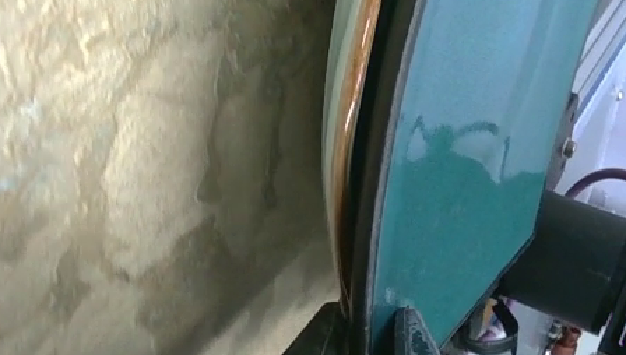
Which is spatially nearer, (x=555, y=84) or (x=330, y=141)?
(x=330, y=141)

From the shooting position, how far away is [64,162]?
0.10 metres

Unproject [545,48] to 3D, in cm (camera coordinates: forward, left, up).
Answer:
(20.0, -8.0, 4.5)

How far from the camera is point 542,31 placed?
0.19 meters

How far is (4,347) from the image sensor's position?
0.10 metres

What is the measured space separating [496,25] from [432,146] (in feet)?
0.13

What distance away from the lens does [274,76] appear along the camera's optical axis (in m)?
0.13

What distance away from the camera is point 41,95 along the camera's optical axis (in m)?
0.09

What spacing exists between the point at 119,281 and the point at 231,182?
0.03m

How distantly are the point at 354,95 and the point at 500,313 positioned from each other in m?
0.23

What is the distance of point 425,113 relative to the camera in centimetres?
13.9

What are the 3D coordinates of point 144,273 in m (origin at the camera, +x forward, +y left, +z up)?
(0.118, 0.031, -0.018)

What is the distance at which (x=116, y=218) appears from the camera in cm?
10.8

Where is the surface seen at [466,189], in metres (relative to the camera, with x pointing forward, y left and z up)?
(0.177, -0.046, -0.004)

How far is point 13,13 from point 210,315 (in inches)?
3.06

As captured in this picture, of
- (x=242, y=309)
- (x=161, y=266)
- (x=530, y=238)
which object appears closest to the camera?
(x=161, y=266)

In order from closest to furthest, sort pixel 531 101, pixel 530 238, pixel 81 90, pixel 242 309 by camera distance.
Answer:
pixel 81 90 → pixel 242 309 → pixel 531 101 → pixel 530 238

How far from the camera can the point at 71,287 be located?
105 mm

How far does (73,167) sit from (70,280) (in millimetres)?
20

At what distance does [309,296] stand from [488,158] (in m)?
0.07

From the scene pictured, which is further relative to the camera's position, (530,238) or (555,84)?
(530,238)

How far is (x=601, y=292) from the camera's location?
0.26m

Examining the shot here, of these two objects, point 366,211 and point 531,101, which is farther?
point 531,101
